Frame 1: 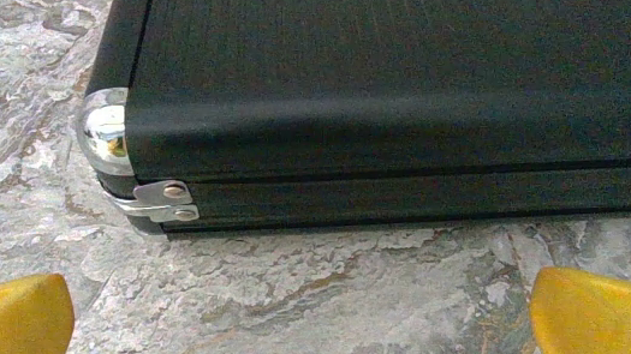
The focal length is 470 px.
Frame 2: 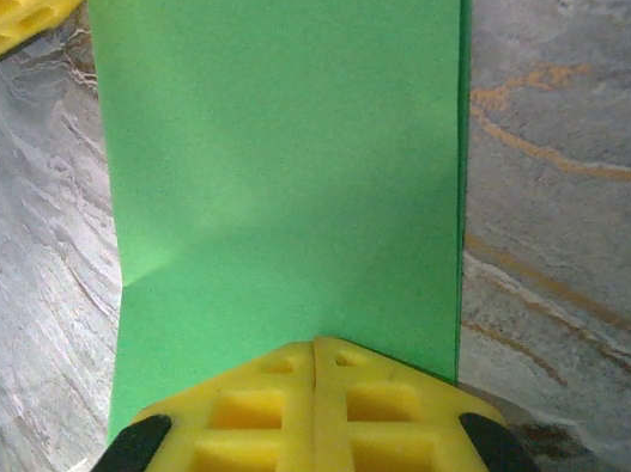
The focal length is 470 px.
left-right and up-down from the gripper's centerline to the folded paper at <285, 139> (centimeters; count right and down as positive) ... (-1, -4)
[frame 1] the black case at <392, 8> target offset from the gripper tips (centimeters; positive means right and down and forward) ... (3, -4, 6)
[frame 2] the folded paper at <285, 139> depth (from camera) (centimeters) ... 9
